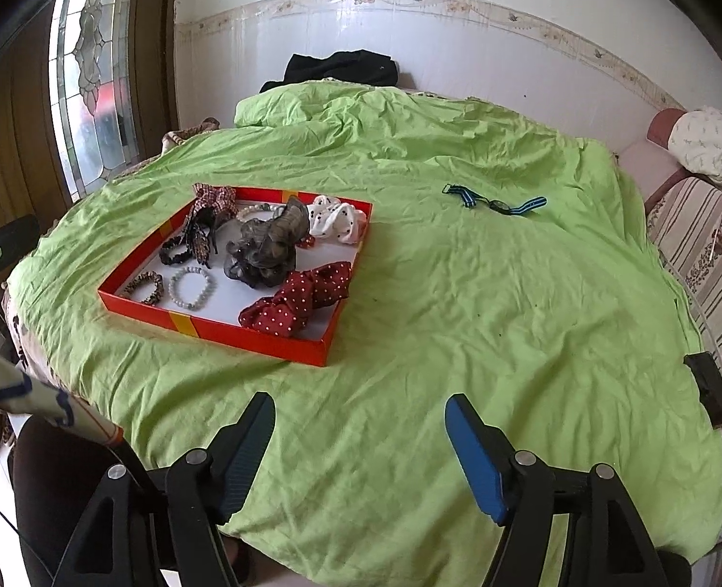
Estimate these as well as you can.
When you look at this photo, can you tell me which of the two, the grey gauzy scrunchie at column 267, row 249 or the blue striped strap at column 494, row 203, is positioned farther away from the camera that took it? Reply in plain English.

Of the grey gauzy scrunchie at column 267, row 249 and the blue striped strap at column 494, row 203, the one sitting further away is the blue striped strap.

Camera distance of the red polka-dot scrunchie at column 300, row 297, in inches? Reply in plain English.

Looking through the camera, the red polka-dot scrunchie at column 300, row 297 is about 8.4 in away.

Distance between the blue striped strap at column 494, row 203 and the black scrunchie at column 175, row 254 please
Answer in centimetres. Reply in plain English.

The distance from the blue striped strap at column 494, row 203 to the black scrunchie at column 175, row 254 is 55.5 cm.

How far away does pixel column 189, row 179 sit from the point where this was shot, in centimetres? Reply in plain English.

The camera sees pixel column 189, row 179 at a depth of 48.3 cm.

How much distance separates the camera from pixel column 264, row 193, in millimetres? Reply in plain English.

The depth of pixel column 264, row 193 is 418 mm.

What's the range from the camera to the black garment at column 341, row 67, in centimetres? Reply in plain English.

Seen from the camera, the black garment at column 341, row 67 lies at a depth of 68.5 cm.

